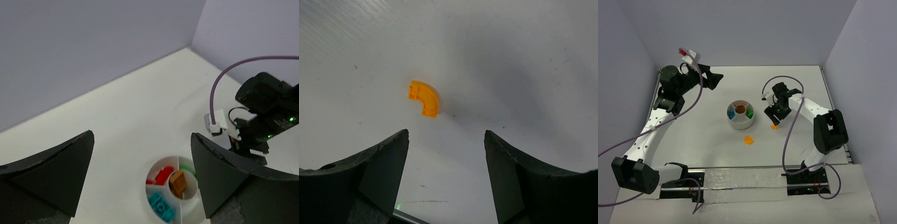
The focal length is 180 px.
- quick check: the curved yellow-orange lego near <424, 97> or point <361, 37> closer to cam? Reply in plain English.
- Point <361, 37> is closer.
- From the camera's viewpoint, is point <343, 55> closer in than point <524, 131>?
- Yes.
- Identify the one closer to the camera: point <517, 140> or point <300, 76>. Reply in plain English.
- Point <300, 76> is closer to the camera.
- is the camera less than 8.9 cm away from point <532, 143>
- No.
